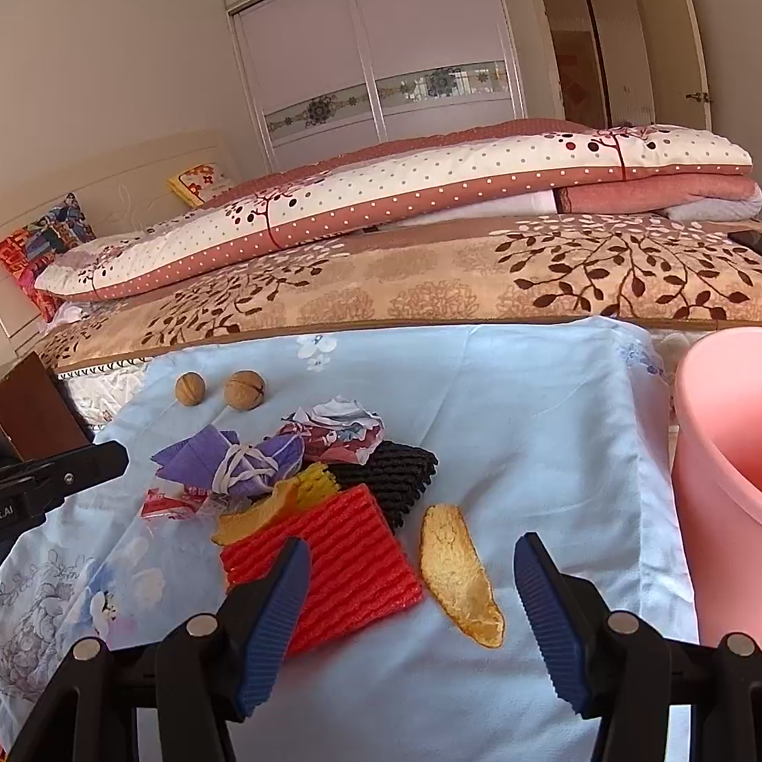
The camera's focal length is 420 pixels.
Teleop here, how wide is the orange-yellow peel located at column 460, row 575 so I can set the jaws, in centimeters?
about 2.8 centimeters

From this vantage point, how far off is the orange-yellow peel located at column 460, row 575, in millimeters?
about 186 millimeters

